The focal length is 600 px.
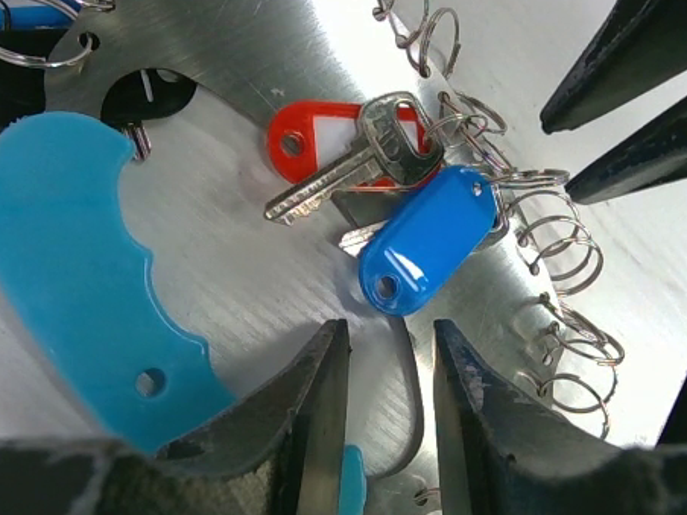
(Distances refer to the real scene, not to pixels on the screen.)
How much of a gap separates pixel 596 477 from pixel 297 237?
0.397 ft

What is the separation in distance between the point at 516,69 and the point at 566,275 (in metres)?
0.070

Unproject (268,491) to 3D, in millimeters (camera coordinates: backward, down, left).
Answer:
(-55, 21, 7)

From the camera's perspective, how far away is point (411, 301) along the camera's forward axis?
148 millimetres

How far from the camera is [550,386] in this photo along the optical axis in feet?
0.577

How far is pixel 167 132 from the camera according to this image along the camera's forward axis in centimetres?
14.5

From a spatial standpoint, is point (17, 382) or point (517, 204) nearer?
point (17, 382)

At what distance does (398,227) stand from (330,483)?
0.067m

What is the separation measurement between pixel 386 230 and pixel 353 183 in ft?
0.048

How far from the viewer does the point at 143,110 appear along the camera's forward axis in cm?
14.1

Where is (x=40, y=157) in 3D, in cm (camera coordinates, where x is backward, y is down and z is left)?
(-12.5, -2.0, 6.1)

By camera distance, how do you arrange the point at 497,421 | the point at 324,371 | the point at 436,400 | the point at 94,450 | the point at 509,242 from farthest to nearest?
the point at 509,242, the point at 436,400, the point at 324,371, the point at 497,421, the point at 94,450

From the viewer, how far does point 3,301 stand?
127 millimetres

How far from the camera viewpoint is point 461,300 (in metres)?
0.166

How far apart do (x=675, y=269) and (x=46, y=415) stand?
20.0 cm

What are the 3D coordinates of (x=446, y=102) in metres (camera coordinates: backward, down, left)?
(-0.166, -0.044, -0.029)

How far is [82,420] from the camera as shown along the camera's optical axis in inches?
5.07

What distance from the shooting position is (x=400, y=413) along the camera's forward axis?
0.512ft

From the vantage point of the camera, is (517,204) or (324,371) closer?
(324,371)

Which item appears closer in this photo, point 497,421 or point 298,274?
point 497,421

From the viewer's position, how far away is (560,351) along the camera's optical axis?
17.9cm

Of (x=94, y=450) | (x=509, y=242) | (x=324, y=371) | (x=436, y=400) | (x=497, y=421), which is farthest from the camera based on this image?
(x=509, y=242)

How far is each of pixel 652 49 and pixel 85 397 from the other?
0.453 ft
